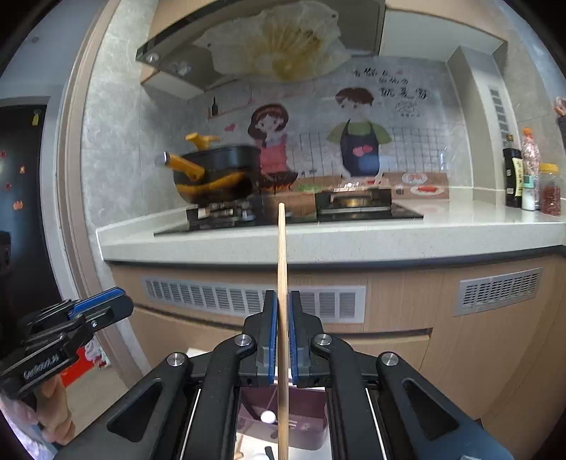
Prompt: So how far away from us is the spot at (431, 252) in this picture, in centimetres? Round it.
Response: It's roughly 29 centimeters from the lens.

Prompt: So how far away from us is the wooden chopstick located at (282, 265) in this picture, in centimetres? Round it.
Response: It's roughly 15 centimeters from the lens.

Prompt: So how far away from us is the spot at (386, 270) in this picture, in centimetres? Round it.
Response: It's roughly 34 centimeters from the lens.

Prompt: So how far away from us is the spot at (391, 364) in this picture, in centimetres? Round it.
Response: It's roughly 6 centimeters from the lens.

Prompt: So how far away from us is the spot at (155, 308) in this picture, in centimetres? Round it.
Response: It's roughly 57 centimeters from the lens.

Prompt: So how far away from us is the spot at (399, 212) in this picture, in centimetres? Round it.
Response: It's roughly 44 centimeters from the lens.

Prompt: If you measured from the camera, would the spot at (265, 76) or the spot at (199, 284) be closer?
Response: The spot at (199, 284) is nearer.

